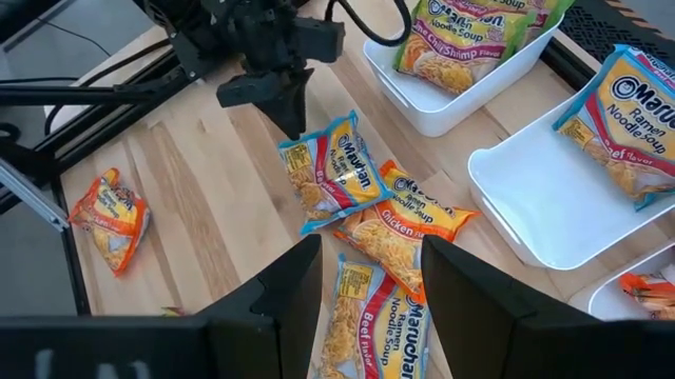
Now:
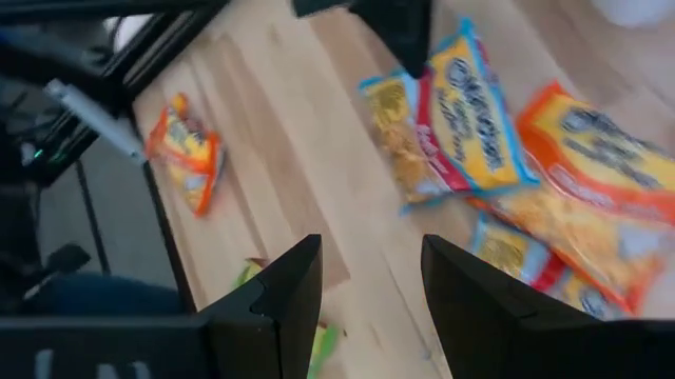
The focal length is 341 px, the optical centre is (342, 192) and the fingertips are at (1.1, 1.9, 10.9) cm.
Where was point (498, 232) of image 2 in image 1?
[351, 265]
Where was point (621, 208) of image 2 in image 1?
[414, 234]
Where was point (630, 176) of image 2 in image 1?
[420, 216]
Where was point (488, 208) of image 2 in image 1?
[346, 238]
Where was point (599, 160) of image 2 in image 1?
[408, 208]
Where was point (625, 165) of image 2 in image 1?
[420, 211]
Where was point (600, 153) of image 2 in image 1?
[409, 203]
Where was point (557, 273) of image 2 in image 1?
[392, 286]
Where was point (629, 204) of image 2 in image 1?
[417, 232]
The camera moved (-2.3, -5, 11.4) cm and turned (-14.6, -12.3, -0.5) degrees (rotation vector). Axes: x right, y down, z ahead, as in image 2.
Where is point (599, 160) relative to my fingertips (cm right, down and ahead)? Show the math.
Match in image 1: (408, 208)
Lens distortion: small
Without the rotation = (408, 208) rotated by (14.6, 12.3, 0.5) degrees = (492, 119)
Parallax in x = 492 − 599 = -107 px
Pixels from centre = 492 − 342 = 150 px
Depth = (focal length × move right − pixels from centre × move ahead) / parallax = (341 × (-2.3) − 150 × 11.4) / (-107) = (-784.3 − 1710) / (-107) = -2494.3 / (-107) = 23.3 cm
Right of the camera ≈ 17.8 cm
Down from the camera ≈ -2.2 cm
From the fingertips = (right, down, depth) − fingertips = (17.8, -2.2, 23.3) − (1.1, 1.9, 10.9) = (16.7, -4.1, 12.4) cm
Would closing now pinch that exact spot? no
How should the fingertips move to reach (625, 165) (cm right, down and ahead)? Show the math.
Match in image 1: (420, 211)
Lens distortion: small
Without the rotation = (420, 211) rotated by (14.6, 12.3, 0.5) degrees = (505, 122)
Parallax in x = 505 − 625 = -120 px
Pixels from centre = 505 − 342 = 163 px
Depth = (focal length × move right − pixels from centre × move ahead) / parallax = (341 × (-2.3) − 163 × 11.4) / (-120) = (-784.3 − 1858.2) / (-120) = -2642.5 / (-120) = 22.0 cm
Right of the camera ≈ 18.6 cm
Down from the camera ≈ -1.8 cm
From the fingertips = (right, down, depth) − fingertips = (18.6, -1.8, 22.0) − (1.1, 1.9, 10.9) = (17.5, -3.7, 11.1) cm
Would closing now pinch that exact spot? no
